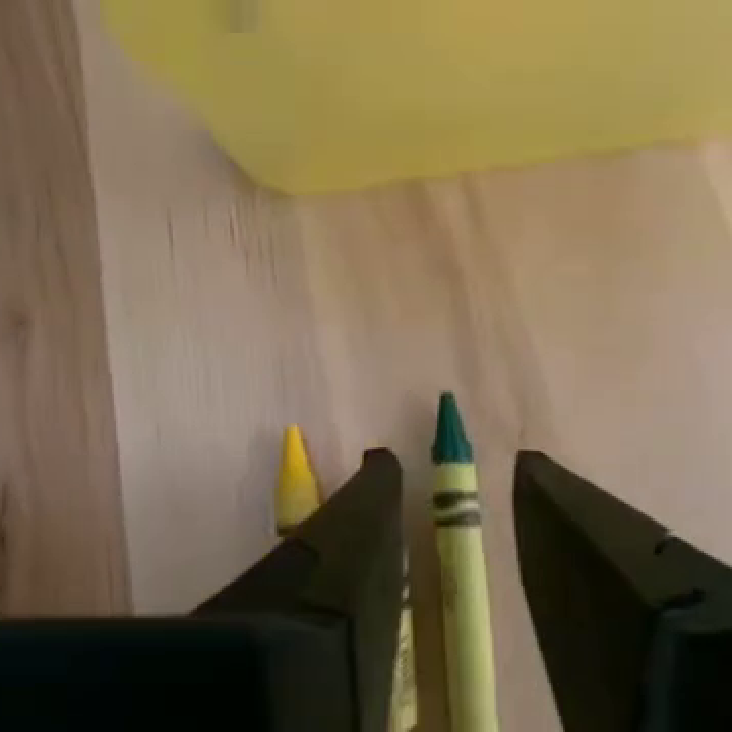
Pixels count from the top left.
### Would the left arm have the shorter reach to the yellow tray near <596, 72>, if arms stood at the photo's left and right edges? Answer in JSON.
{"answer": "no"}

### Suppose each object is pasted where the other one was. Is the yellow crayon near <295, 482> now to the right or left of the green crayon near <454, 533>? Answer in JSON.
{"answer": "right"}

### Quick one: tapping the green crayon near <454, 533> to move it farther from the yellow crayon near <295, 482>. right or left side, as seen in the image? Answer in JSON.
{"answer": "left"}

